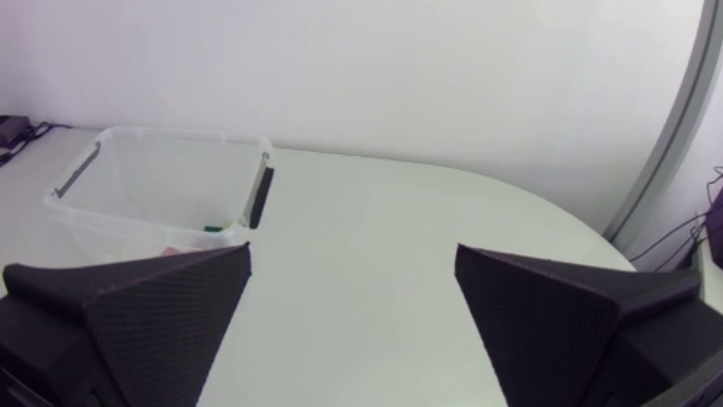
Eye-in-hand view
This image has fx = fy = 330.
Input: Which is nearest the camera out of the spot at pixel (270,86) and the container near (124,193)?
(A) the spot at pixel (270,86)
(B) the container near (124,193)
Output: (B)
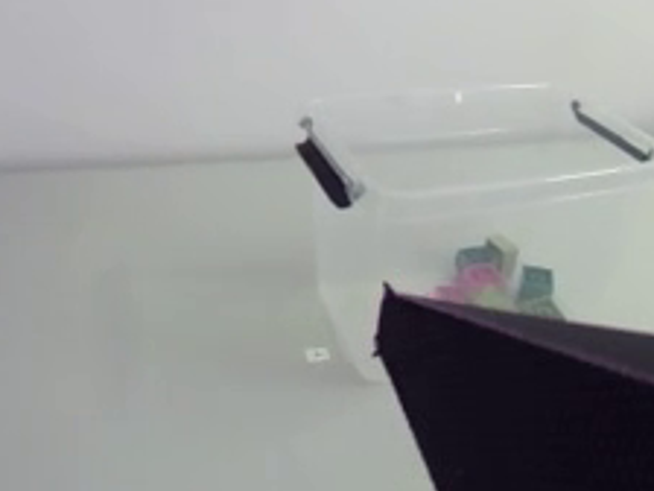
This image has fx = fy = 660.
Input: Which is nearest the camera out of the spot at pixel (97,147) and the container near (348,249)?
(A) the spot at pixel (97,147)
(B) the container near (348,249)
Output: (B)
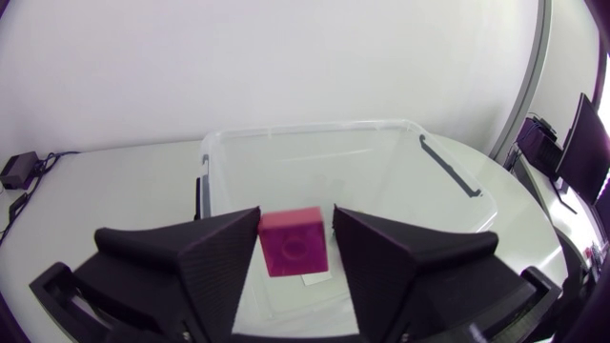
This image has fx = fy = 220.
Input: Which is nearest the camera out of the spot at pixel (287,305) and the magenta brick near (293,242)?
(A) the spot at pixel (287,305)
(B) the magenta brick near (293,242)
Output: (B)
